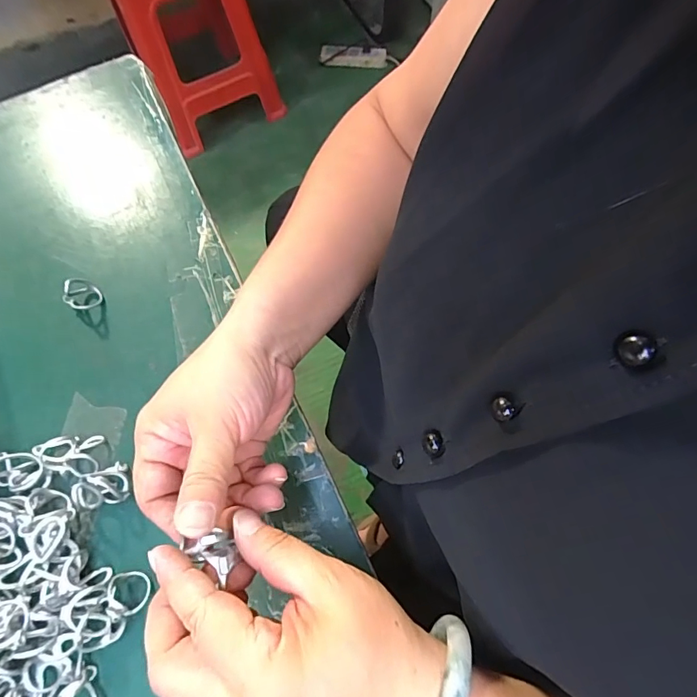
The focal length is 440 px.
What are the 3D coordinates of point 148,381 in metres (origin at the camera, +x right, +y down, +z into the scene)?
(-0.148, 0.024, 0.323)

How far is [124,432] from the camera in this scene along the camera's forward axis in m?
0.313

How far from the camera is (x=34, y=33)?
4.954ft

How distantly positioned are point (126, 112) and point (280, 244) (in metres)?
0.294

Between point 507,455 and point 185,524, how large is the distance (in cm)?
13.9

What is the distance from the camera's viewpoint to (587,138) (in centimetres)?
15.0

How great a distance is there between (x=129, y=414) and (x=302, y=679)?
22.3 centimetres

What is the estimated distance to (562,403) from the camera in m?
0.147

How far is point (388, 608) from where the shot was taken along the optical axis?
7.48 inches

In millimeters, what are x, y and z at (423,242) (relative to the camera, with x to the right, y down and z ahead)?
(35, -49, 204)

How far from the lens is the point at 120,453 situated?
307 mm

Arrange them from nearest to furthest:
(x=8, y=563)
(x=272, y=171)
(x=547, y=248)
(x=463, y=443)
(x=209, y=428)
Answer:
1. (x=547, y=248)
2. (x=463, y=443)
3. (x=209, y=428)
4. (x=8, y=563)
5. (x=272, y=171)

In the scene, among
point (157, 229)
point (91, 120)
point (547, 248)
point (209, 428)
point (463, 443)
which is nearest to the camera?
point (547, 248)

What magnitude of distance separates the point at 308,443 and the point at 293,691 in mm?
154

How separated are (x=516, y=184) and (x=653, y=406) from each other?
91 mm

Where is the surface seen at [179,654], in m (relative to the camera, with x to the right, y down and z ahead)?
(-0.068, 0.124, 0.177)

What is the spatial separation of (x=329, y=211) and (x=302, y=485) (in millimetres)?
181

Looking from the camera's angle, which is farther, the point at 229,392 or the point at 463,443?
the point at 229,392

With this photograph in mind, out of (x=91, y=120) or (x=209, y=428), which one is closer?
(x=209, y=428)

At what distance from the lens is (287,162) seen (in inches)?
54.28

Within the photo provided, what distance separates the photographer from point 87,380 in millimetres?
327

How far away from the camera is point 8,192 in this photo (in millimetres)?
402

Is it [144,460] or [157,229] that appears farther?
[157,229]
